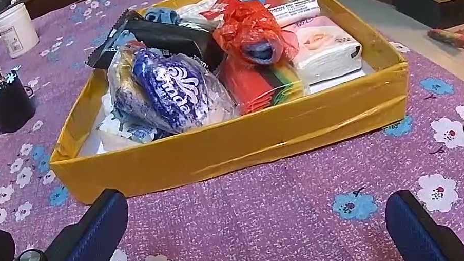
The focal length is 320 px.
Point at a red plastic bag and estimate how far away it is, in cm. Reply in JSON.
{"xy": [250, 35], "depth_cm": 23.2}
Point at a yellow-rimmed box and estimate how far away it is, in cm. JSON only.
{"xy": [362, 105], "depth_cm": 17.8}
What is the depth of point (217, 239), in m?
0.152
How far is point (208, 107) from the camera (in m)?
0.204
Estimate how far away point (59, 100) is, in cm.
33.4
